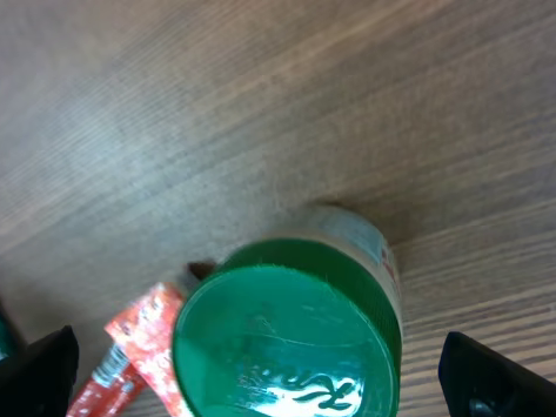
Operator: A robot reported the green-lidded jar as the more distant object compared with the orange-red snack packet at pixel x=140, y=329. Was that report accurate?
a: yes
b: no
Robot: b
Operator: With one ping from a sonar on the camera, would it pick up the echo off the green-lidded jar after the one off the orange-red snack packet at pixel x=140, y=329?
a: no
b: yes
Robot: a
Operator: Asked to hand over the right-hand one of the two as seen in the picture, which would you give, the green-lidded jar or the orange-red snack packet at pixel x=140, y=329?
a: the green-lidded jar
b: the orange-red snack packet
Robot: a
Operator: Should a stitched panorama frame go on the right or left edge to reveal more space on the side of the gripper opposite the orange-red snack packet at pixel x=140, y=329?
a: left
b: right
Robot: b
